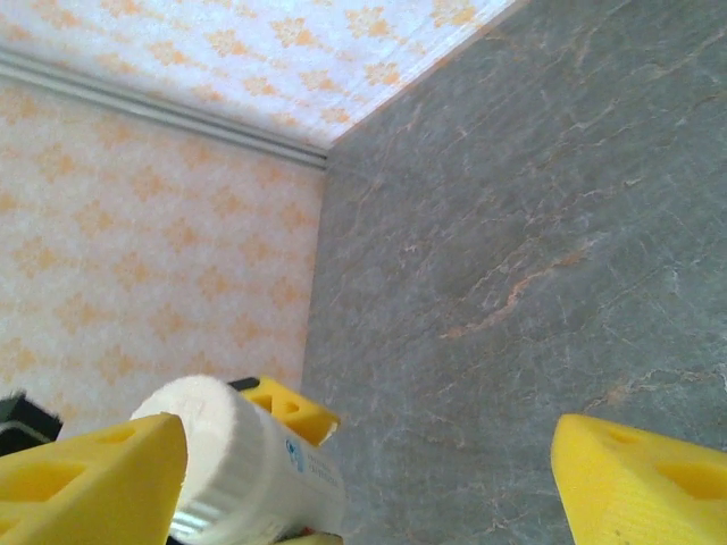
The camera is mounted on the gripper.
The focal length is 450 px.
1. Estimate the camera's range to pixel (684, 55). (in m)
About 0.281m from the camera.
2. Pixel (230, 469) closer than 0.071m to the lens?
Nope
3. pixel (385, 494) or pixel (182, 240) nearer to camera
Pixel (385, 494) is the nearer one.
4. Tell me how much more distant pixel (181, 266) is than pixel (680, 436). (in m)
Estimated 0.472m.
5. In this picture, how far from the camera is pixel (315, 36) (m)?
It's 0.521m away.
